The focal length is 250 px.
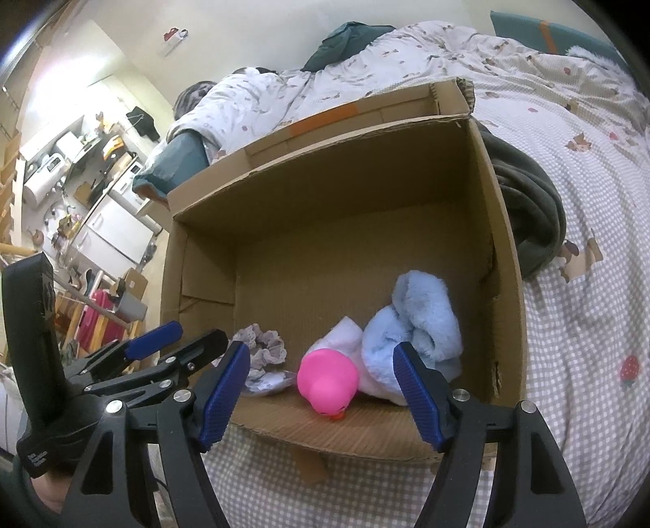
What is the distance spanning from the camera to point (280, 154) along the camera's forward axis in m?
0.33

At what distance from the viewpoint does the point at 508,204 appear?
16.4 centimetres

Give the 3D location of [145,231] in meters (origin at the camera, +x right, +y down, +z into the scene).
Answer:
(-2.008, -0.567, 2.274)

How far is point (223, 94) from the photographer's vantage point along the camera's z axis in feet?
2.41

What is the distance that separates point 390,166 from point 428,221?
2.79 inches

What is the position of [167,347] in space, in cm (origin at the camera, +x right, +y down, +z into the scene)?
(-14.6, 6.2, 19.6)

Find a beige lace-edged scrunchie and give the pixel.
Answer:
[264,345]

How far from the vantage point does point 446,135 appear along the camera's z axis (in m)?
0.12

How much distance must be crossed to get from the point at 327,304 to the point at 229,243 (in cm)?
15.4

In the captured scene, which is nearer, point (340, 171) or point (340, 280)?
point (340, 171)

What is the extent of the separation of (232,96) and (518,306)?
110.0cm

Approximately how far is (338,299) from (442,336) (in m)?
0.12

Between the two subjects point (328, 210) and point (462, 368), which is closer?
point (462, 368)

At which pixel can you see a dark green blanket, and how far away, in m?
[532, 211], 0.148 m

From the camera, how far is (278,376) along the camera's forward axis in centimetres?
23.2

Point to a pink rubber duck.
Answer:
(327, 376)

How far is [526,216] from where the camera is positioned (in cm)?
15.8

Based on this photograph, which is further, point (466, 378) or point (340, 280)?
point (340, 280)

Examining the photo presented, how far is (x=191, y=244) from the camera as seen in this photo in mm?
250

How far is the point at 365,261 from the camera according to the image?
23.0cm

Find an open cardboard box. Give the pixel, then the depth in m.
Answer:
(325, 195), 0.206 m
